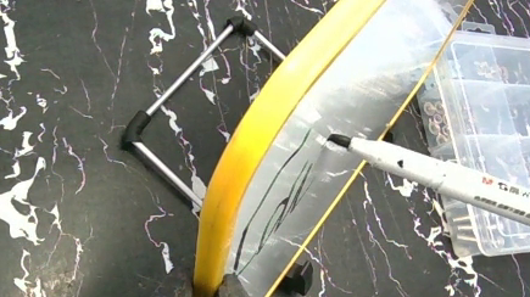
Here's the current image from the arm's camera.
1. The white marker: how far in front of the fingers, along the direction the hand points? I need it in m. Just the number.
0.017
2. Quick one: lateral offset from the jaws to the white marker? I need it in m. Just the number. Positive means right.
0.093
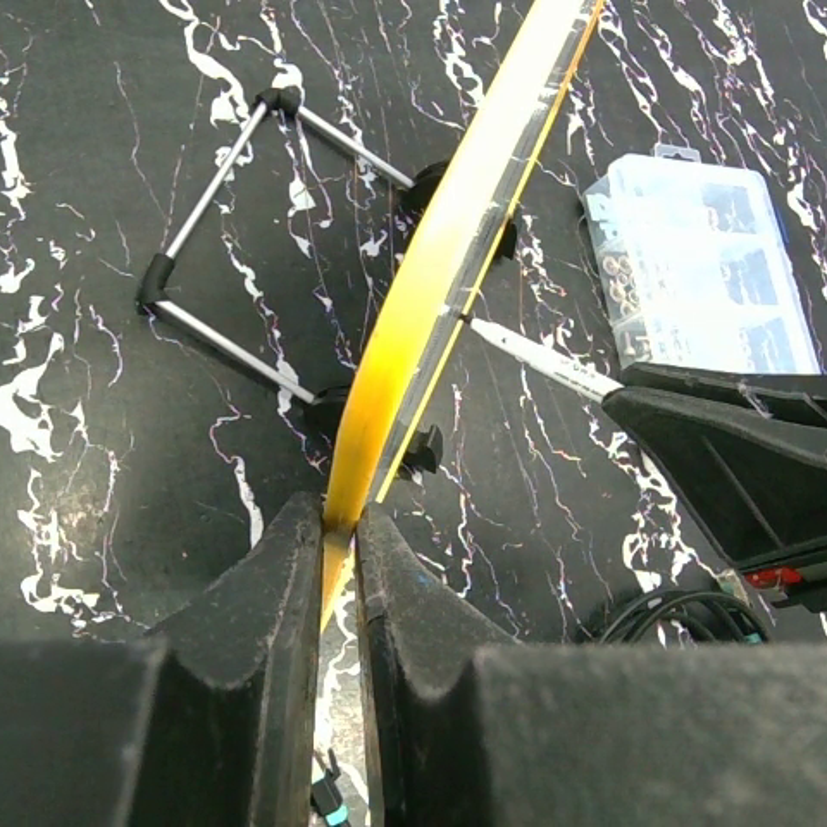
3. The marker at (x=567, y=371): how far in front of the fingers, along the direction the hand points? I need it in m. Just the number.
0.128
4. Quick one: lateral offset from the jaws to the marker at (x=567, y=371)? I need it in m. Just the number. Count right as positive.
0.092
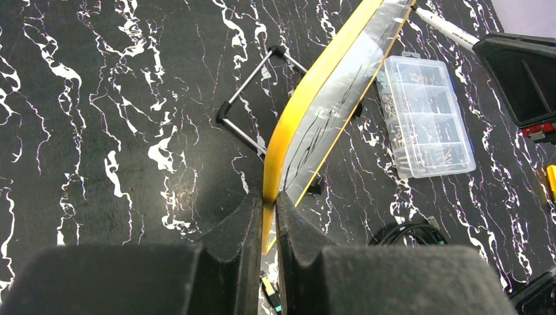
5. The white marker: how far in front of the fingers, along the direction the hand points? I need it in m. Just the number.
0.171
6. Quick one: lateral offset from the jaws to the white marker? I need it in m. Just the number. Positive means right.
0.169
